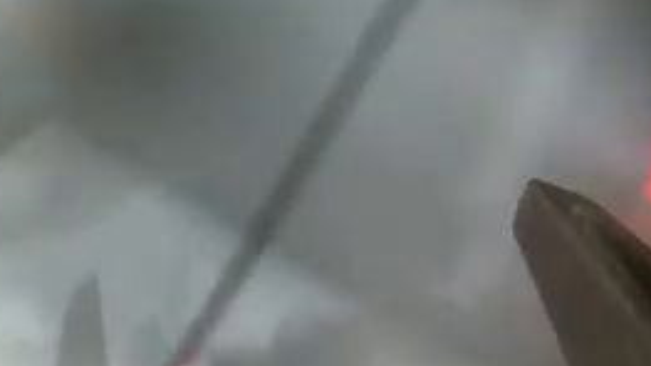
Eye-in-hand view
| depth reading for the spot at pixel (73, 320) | 0.235 m |
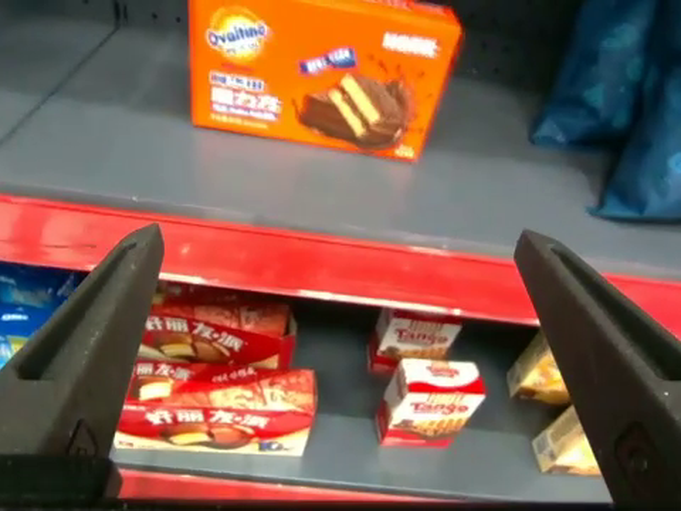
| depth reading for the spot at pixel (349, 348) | 0.679 m |
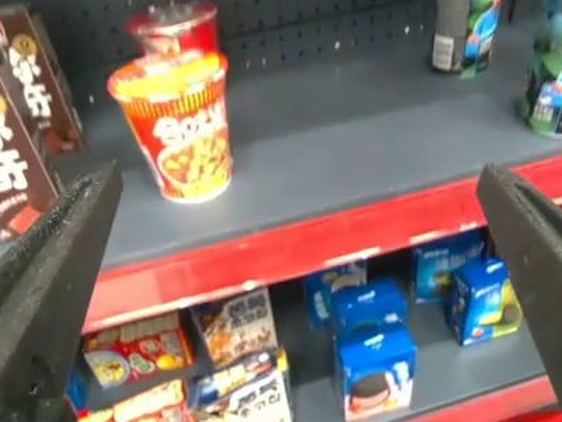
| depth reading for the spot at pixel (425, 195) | 0.379 m |
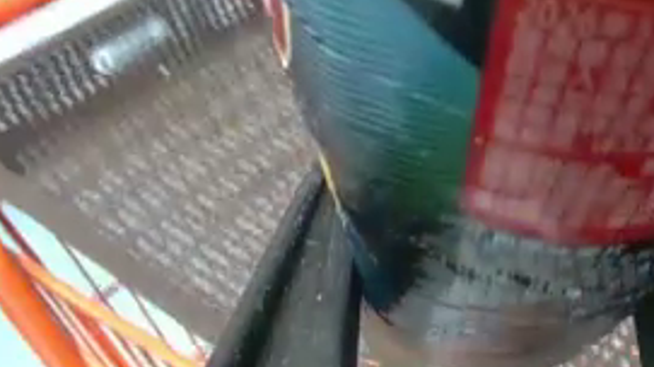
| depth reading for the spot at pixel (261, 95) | 0.676 m |
